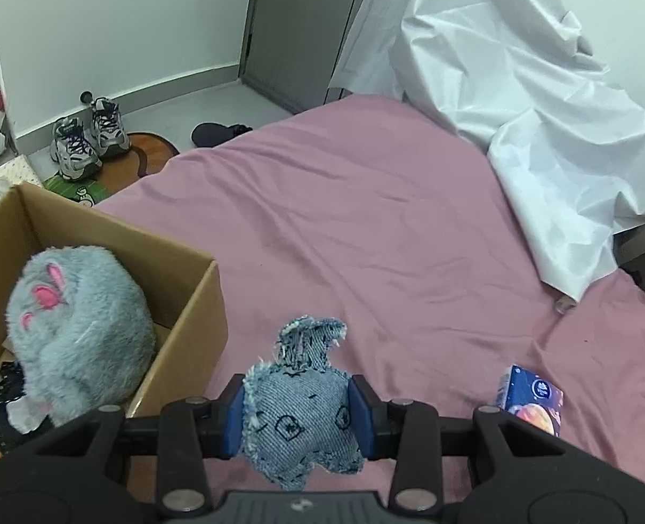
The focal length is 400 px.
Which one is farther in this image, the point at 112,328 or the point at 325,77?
the point at 325,77

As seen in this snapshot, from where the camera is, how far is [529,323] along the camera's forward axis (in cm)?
32.6

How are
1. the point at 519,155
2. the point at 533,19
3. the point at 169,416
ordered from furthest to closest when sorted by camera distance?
the point at 533,19, the point at 519,155, the point at 169,416

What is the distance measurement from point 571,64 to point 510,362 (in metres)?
0.627

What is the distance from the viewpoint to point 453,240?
0.372 metres

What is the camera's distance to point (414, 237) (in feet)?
1.187

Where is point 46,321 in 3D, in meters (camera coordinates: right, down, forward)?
(-0.141, 0.028, 0.166)

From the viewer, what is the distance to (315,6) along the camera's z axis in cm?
108.4

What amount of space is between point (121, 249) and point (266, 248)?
131 mm

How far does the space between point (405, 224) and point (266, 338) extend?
0.597 feet

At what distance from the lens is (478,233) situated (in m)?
0.389

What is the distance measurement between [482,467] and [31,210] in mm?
263

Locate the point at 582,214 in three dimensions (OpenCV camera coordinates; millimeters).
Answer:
(399, -80, 511)

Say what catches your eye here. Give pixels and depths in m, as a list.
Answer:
- denim toy [299,413]: 0.128 m

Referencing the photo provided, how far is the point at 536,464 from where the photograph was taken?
6.2cm

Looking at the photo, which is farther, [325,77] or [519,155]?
[325,77]

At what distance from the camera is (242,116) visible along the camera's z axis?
127.7cm

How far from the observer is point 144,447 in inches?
3.36
